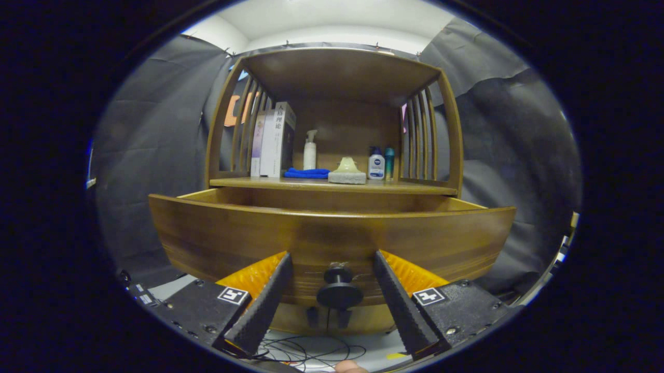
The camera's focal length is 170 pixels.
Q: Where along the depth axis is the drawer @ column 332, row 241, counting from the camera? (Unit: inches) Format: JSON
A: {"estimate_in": 6}
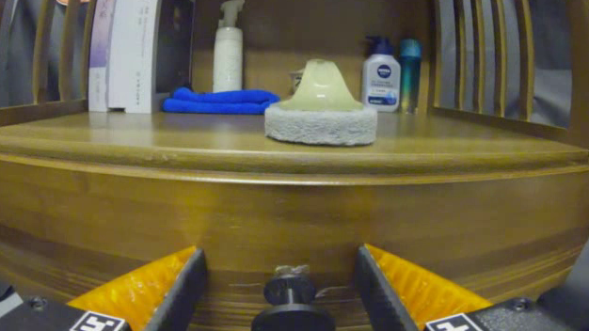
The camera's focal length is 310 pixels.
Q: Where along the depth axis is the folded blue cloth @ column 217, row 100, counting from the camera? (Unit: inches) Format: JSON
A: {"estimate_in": 14}
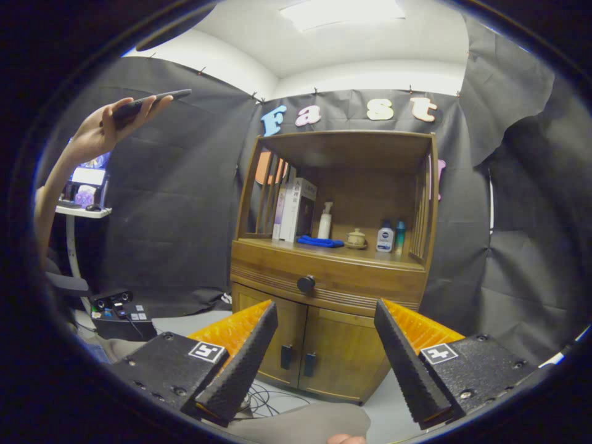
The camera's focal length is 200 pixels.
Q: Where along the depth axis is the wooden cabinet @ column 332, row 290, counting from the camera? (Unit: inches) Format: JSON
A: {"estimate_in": 18}
